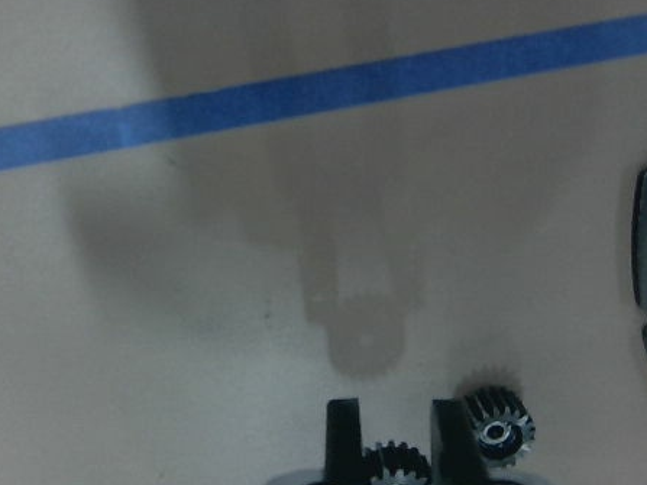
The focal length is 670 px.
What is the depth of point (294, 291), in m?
0.18
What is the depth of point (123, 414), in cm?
18.2
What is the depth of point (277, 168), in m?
0.17
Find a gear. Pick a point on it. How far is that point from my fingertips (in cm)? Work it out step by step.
Where the fingertips would meet: at (394, 441), depth ≈ 16.0 cm
Gear: at (501, 422), depth ≈ 19.1 cm
Forward = object depth − fingertip depth = 19.1 − 16.0 = 3.1 cm
Right of the fingertips ≈ 3.3 cm
Down from the fingertips ≈ 0.6 cm
Distance = √(forward² + right² + down²) = √(3.1² + 3.3² + 0.6²) = 4.6 cm
